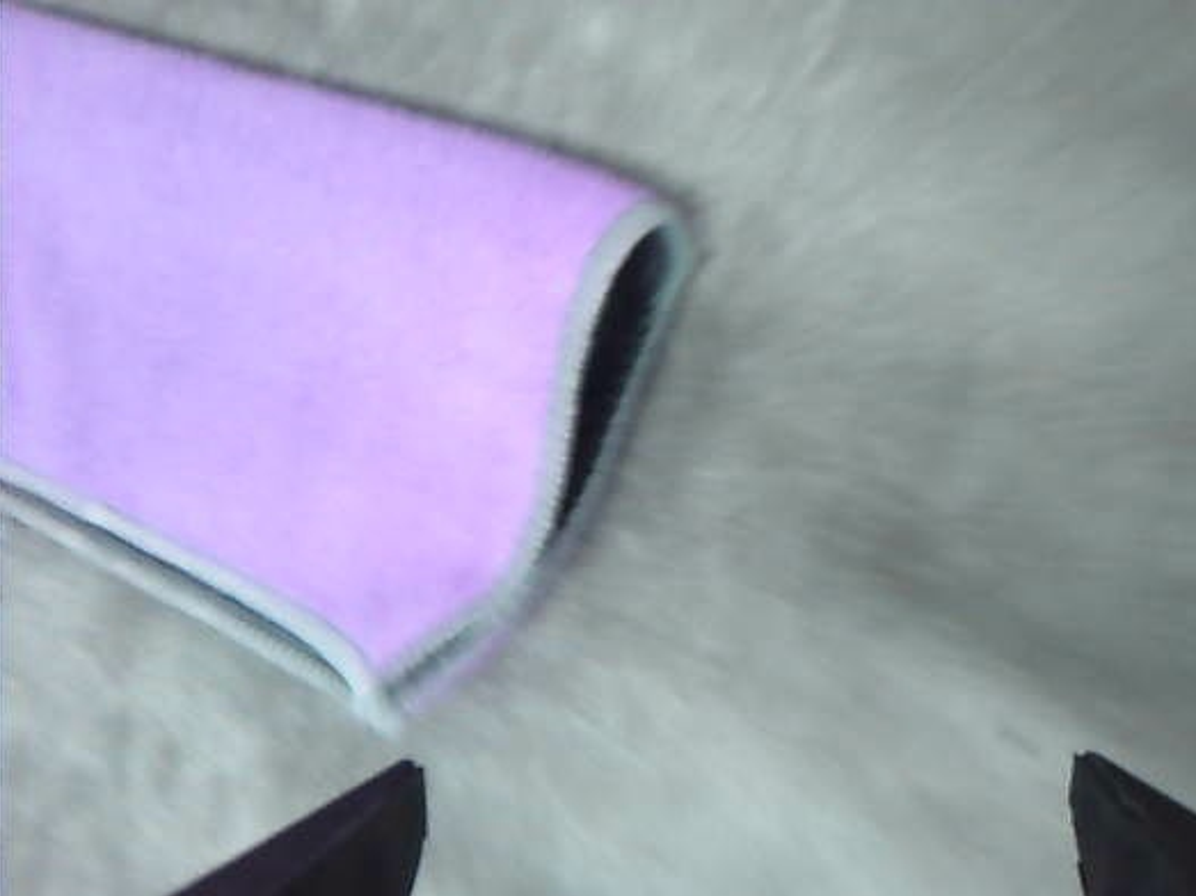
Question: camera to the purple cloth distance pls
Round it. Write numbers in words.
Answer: twenty-three centimetres

